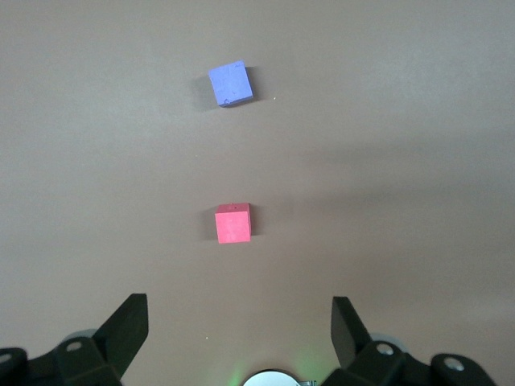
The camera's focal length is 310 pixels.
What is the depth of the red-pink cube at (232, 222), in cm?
59.6
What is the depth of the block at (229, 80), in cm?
48.8
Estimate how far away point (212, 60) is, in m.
0.568
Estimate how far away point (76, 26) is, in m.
0.553
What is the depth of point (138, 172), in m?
0.612
